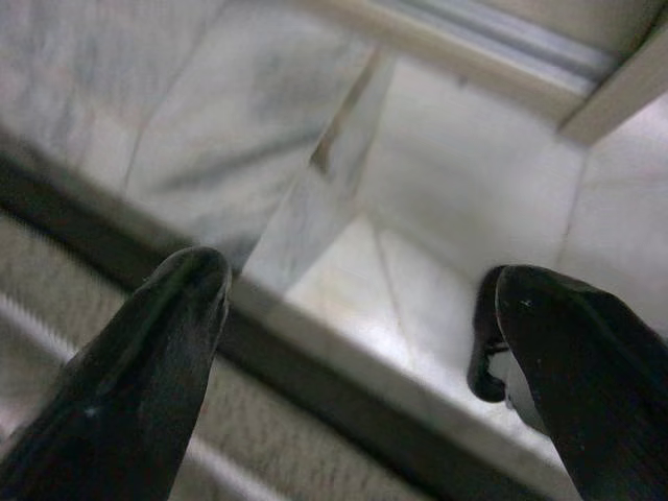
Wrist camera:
Which has the larger depth value, point (200, 484) or point (265, 113)? point (265, 113)
Which has the larger depth value, point (453, 85) or point (567, 286)? point (453, 85)
How much distance lies between point (265, 113) and point (567, 286), point to point in centimeters? Round it. 68
What's the z-distance of point (574, 256) from the camera in centimeters? Round it. 61
Between point (410, 256) and point (292, 320), how far is it in centimeters? Round it. 21
Report the depth value at point (410, 256). Answer in centimeters. Round it. 65
If I'm looking through this camera, how far away is point (292, 320) in centimeters? Round it. 68
